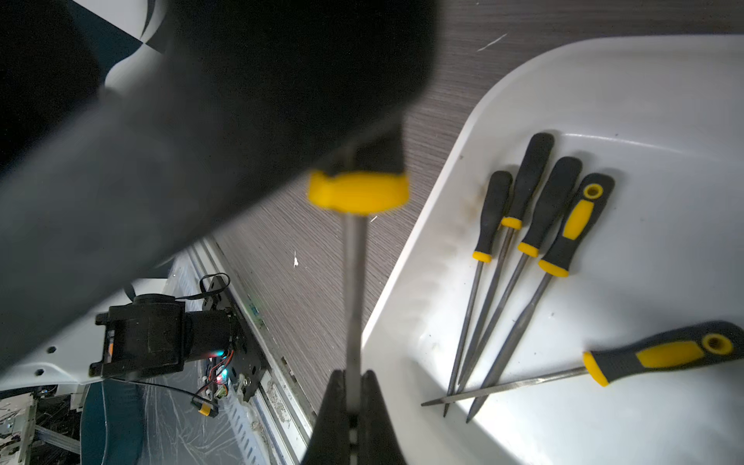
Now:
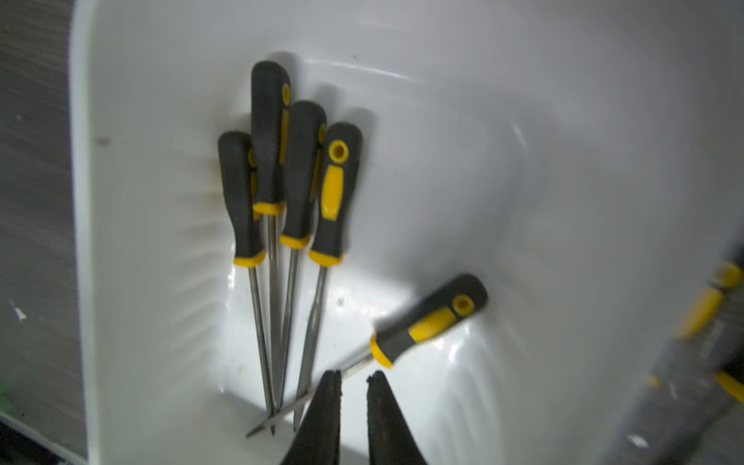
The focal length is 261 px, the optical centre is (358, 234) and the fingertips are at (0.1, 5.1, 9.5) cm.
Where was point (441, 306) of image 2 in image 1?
[686, 339]
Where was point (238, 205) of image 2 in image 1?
[490, 217]
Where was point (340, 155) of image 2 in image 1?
[594, 194]
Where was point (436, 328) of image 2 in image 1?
[675, 360]
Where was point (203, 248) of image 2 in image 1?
[450, 241]
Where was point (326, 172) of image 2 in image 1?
[577, 203]
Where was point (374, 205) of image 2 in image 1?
[613, 239]
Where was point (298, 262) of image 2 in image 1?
[525, 268]
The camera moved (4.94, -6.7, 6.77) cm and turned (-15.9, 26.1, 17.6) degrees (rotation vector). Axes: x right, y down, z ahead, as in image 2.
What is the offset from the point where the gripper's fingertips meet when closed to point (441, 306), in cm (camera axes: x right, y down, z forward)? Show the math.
Match in image 1: (686, 339)
Lens distortion: small
Without the rotation = (686, 339) rotated by (15.9, -26.1, -17.6) degrees = (481, 188)
Disparity in y = 188 - 306 = -118 px
Pixels from centre = 188 - 234 = -46 px
Depth = (focal length * move down - pixels from centre * move ahead) / disparity = (261 * (-6.7) - (-46) * 6.77) / (-118) = (-1748.7 - (-311.42)) / (-118) = -1437.28 / (-118) = 12.2 cm
Right of the camera ≈ 3.9 cm
Down from the camera ≈ 3.2 cm
Offset = (right, down, depth) - fingertips = (3.9, 3.2, 12.2) - (0.1, 5.1, 9.5) = (3.8, -1.9, 2.7) cm
Between the fingers? no
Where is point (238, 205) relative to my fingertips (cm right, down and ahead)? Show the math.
Match in image 1: (490, 217)
Lens distortion: small
Without the rotation = (490, 217) rotated by (15.9, -26.1, -17.6) degrees = (345, 126)
Disparity in x = 345 - 238 = 107 px
Pixels from centre = 345 - 358 = -13 px
Depth = (focal length * move right - pixels from centre * move ahead) / disparity = (261 * 4.94 - (-13) * 6.77) / 107 = (1289.34 - (-88.01)) / 107 = 1377.35 / 107 = 12.9 cm
Right of the camera ≈ -6.0 cm
Down from the camera ≈ -1.3 cm
Offset = (right, down, depth) - fingertips = (-6.0, -1.3, 12.9) - (0.1, 5.1, 9.5) = (-6.1, -6.4, 3.4) cm
Between the fingers? no
